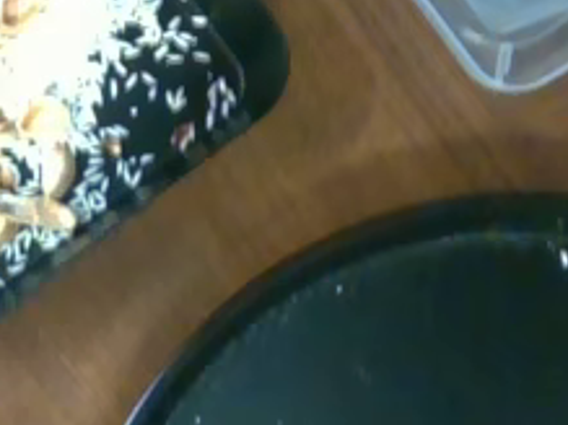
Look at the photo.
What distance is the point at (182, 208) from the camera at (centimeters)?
35.2 cm
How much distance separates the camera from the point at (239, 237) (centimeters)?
35.7 cm
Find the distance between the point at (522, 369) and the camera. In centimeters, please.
37.6 cm
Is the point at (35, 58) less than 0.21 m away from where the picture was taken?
nope
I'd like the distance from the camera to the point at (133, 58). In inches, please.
13.7 in
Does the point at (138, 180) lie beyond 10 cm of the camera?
yep
